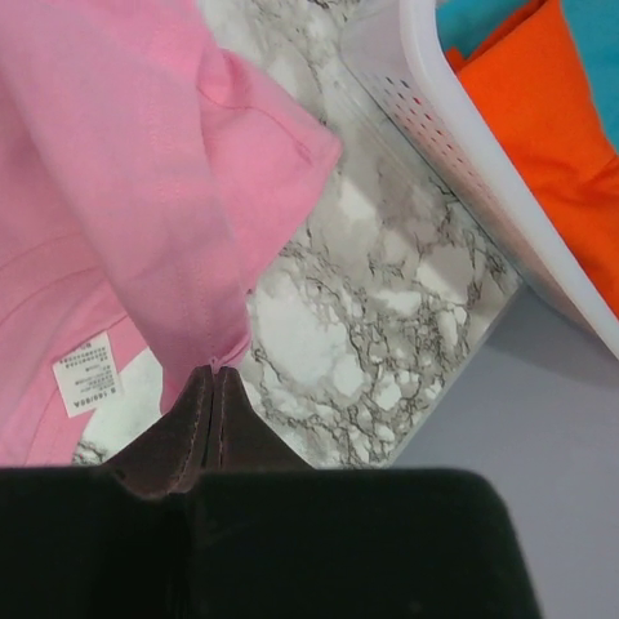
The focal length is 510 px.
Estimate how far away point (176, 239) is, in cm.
19.3
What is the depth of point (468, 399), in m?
0.429
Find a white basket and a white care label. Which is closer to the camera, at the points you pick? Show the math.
White basket: pixel (393, 54), depth ≈ 19.7 cm
White care label: pixel (87, 377), depth ≈ 27.1 cm
Comparison: 19.7 < 27.1
Closer to the camera: white basket
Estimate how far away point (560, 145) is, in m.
0.274
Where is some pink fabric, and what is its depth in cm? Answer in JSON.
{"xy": [0, 161], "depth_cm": 22.3}
